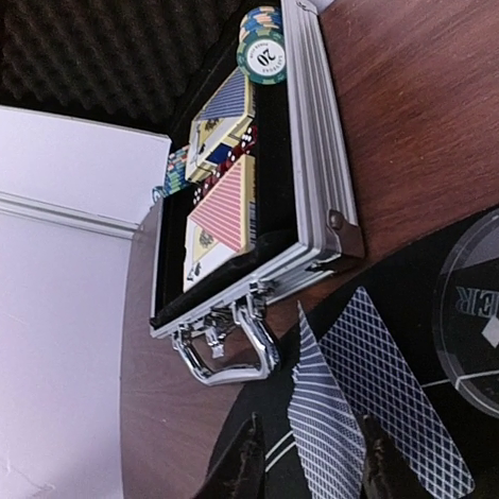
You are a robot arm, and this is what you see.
Question: sideways offset the case at (123, 57) vs gripper
1. 15.8 cm left
2. 15.8 cm right
Answer: 1

Question: How far ahead of the fingertips, along the gripper's axis, is the case at (123, 57)?
1. 99.3 cm
2. 23.4 cm
3. 37.9 cm
4. 61.3 cm
Answer: 2

